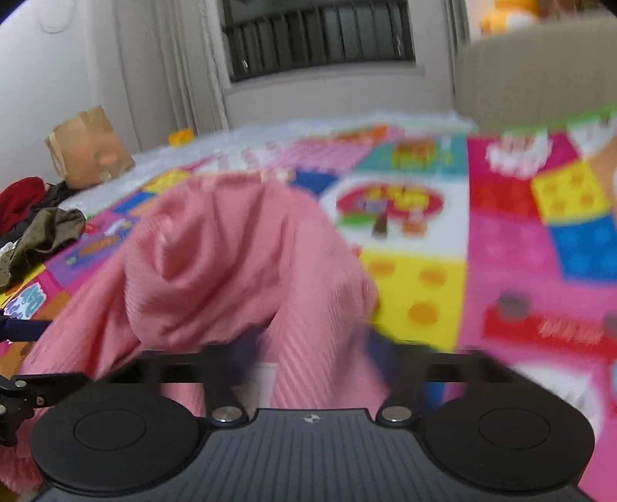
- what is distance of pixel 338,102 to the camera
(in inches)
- Around 69.6 inches.
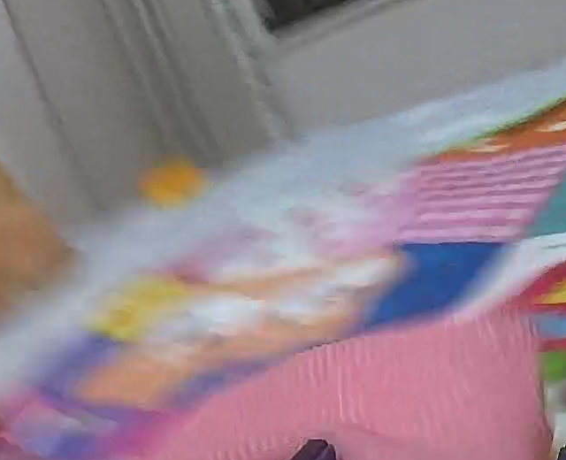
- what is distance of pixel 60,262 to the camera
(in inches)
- Around 48.1 inches.
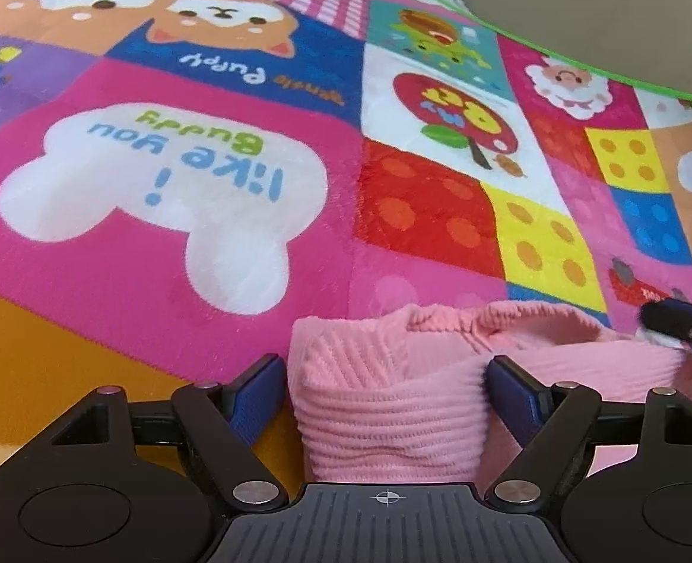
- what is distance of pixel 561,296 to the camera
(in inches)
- Around 10.3 inches.
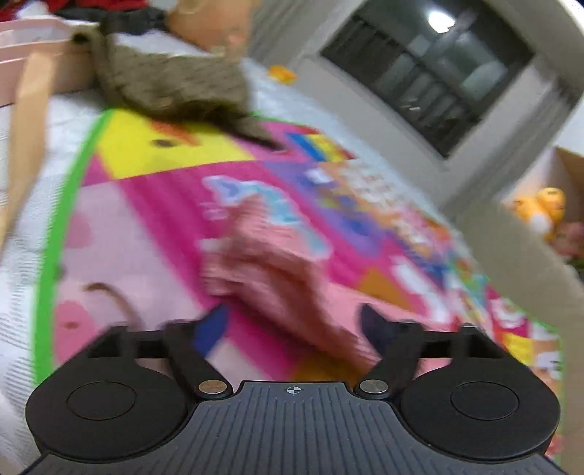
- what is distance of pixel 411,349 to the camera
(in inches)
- Around 3.0 inches.
